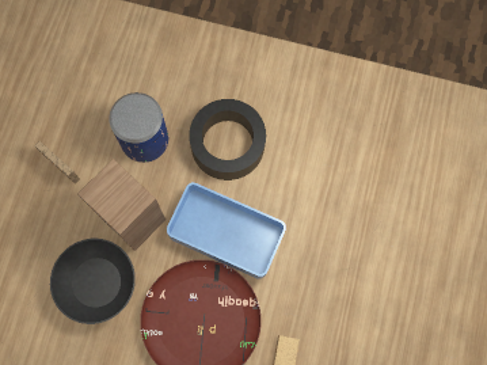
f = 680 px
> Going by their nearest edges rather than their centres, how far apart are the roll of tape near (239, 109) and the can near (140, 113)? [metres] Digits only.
0.034
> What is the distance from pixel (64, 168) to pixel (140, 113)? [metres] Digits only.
0.144
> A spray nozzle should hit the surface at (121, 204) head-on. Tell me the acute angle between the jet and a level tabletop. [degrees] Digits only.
90
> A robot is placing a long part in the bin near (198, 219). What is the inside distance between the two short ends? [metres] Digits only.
0.150
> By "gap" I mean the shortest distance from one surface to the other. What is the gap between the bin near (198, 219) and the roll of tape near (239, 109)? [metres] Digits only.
0.026
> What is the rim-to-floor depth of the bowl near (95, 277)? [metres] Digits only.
0.029
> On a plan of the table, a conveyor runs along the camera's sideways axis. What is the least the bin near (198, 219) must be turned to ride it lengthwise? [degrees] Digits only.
24
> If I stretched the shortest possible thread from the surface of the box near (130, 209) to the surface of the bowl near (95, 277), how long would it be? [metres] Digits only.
0.011
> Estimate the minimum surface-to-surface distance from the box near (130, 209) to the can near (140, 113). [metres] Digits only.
0.037
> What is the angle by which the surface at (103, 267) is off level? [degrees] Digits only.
1
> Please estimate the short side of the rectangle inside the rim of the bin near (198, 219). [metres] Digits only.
0.080
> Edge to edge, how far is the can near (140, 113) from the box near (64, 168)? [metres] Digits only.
0.077
